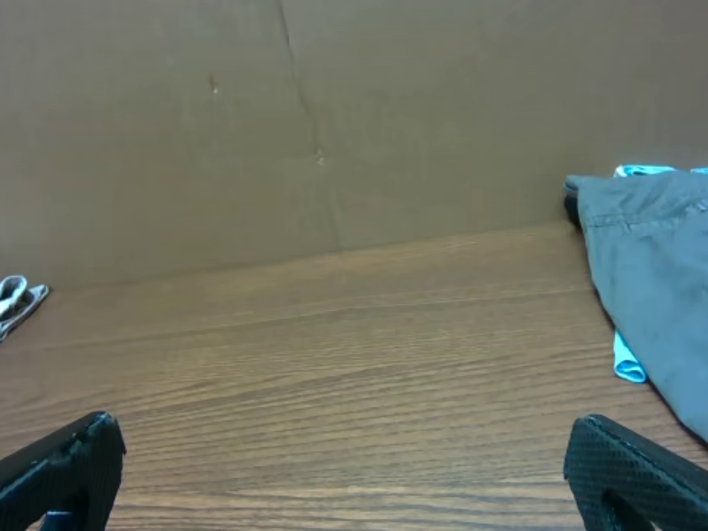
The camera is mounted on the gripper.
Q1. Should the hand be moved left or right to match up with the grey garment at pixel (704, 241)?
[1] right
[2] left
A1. 1

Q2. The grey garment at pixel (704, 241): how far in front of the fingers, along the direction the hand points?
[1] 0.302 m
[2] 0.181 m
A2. 1

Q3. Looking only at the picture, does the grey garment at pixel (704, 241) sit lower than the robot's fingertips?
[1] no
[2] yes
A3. 1

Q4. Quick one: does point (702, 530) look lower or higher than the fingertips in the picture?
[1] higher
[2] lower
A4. 2

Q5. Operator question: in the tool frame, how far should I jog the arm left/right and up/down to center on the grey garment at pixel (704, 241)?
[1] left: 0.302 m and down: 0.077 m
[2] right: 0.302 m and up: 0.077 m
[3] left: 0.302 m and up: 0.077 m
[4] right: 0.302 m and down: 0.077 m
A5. 4

